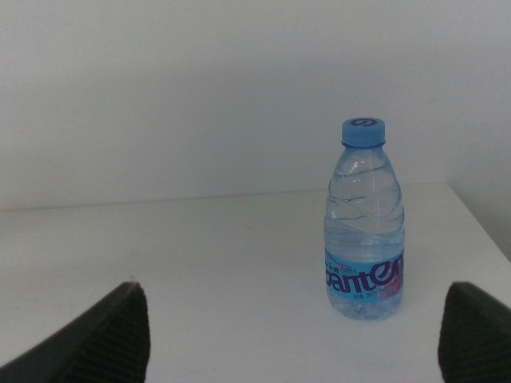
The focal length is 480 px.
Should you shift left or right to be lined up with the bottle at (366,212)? Pretty sure it's right.
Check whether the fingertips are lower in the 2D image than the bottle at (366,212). Yes.
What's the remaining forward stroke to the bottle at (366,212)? Close to 23.9 cm.
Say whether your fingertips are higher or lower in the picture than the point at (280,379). The fingertips are higher in the picture.
